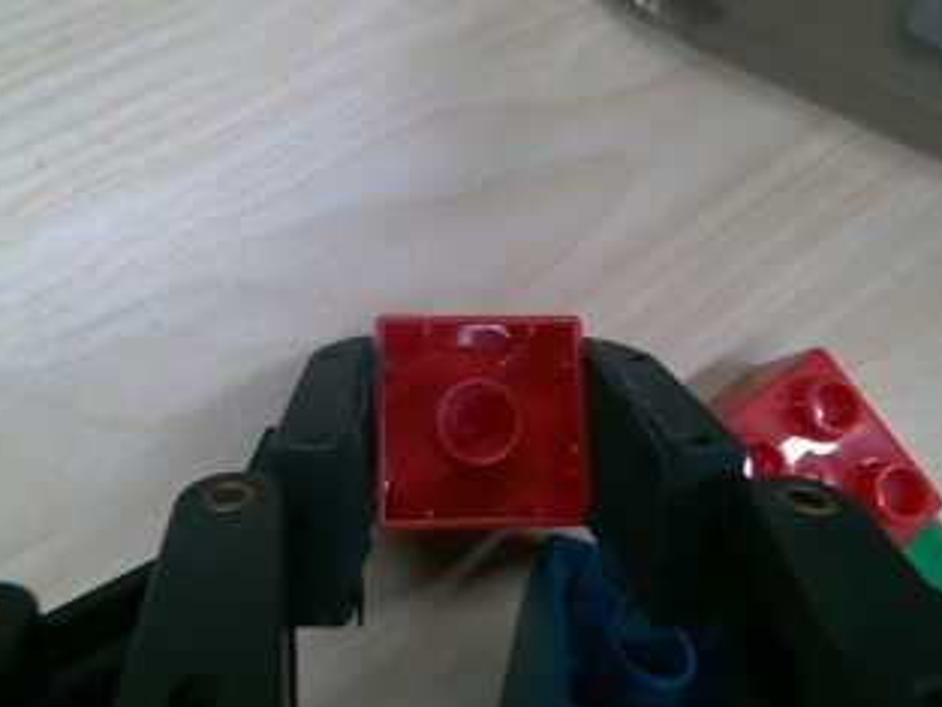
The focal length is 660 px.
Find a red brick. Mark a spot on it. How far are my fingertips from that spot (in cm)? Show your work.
Where the fingertips would meet: pixel (476, 404), depth ≈ 11.4 cm
Red brick: pixel (477, 443), depth ≈ 9.2 cm
Forward = object depth − fingertip depth = 9.2 − 11.4 = -2.2 cm
Right of the fingertips ≈ -0.2 cm
Down from the fingertips ≈ 0.4 cm
Total distance = √(forward² + right² + down²) = √((-2.2)² + (-0.2)² + 0.4²) = 2.2 cm
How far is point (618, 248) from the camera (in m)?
0.128
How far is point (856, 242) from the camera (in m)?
0.131
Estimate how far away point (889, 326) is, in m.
0.128
